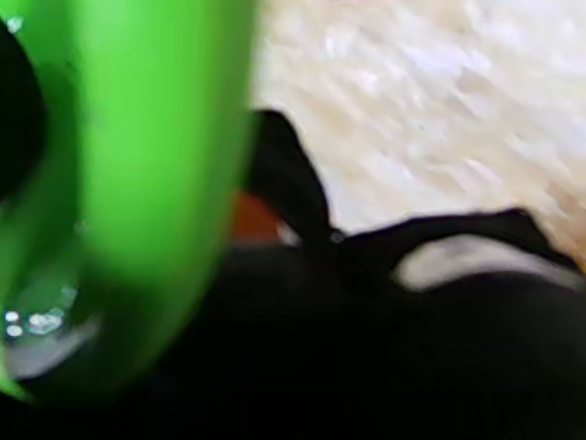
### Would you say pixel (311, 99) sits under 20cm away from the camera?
No.

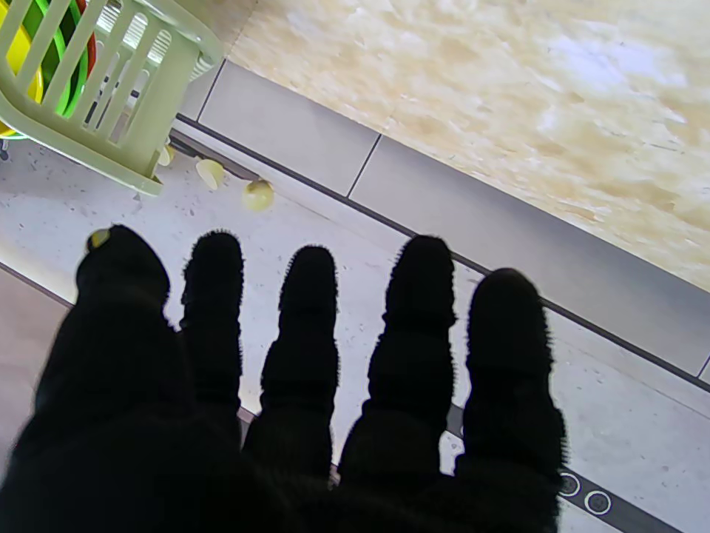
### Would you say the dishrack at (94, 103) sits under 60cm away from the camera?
Yes.

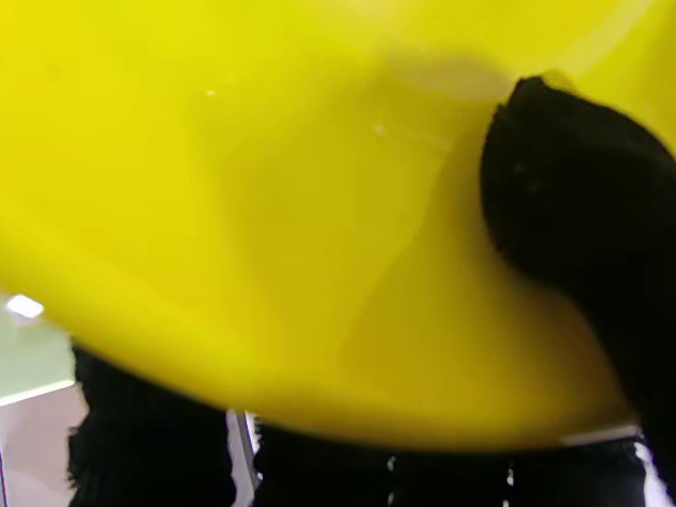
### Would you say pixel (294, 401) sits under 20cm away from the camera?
Yes.

